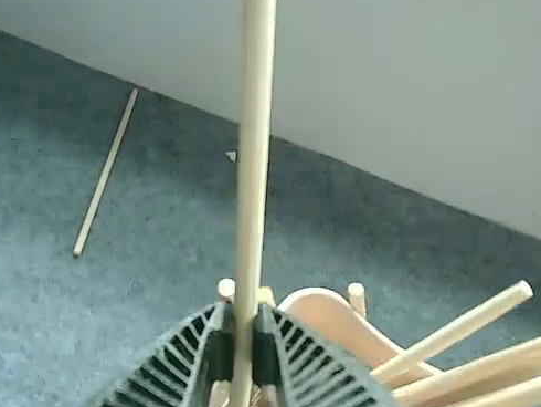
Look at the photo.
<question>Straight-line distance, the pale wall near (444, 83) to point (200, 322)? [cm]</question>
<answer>33.4</answer>
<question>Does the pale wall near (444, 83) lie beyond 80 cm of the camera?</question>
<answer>No.</answer>
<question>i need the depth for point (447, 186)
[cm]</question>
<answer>46.1</answer>
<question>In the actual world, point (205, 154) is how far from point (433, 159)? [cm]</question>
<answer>20.5</answer>
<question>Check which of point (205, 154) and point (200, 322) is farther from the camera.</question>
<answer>point (205, 154)</answer>
